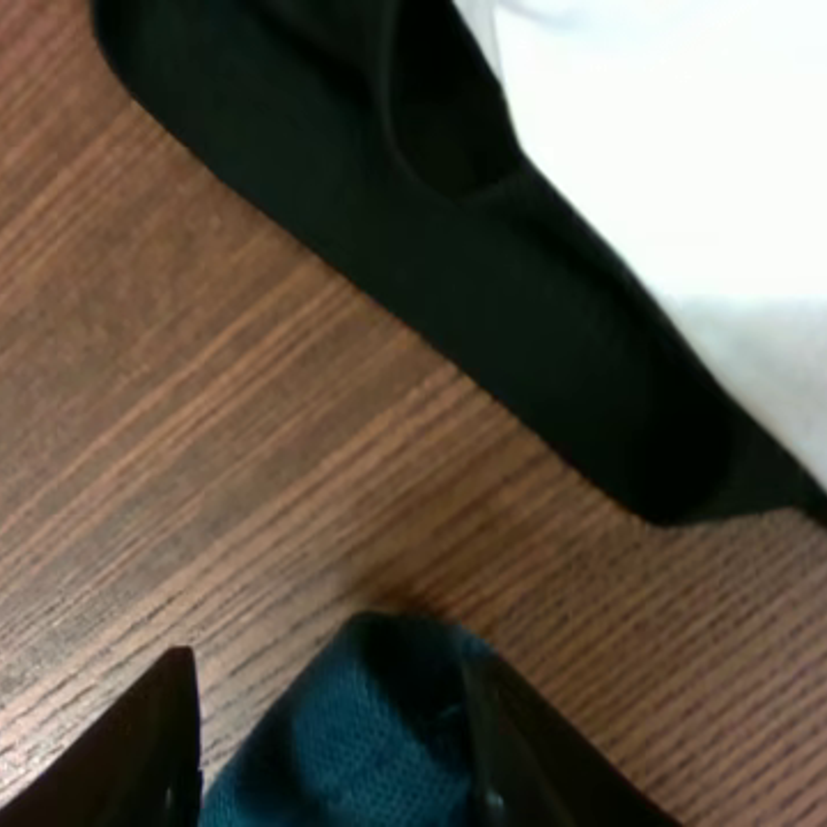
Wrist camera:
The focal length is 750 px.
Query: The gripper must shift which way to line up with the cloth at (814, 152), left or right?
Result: Going by the photo, right.
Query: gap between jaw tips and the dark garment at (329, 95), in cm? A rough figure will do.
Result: 8 centimeters.
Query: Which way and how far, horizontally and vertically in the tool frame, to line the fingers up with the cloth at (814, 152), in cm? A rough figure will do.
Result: Go 5 centimeters right and 6 centimeters up.
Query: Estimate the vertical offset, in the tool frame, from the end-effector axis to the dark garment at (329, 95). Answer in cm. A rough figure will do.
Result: Shift 7 centimeters up.
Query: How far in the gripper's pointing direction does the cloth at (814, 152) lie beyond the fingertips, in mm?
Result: Roughly 19 millimeters ahead of the tips.
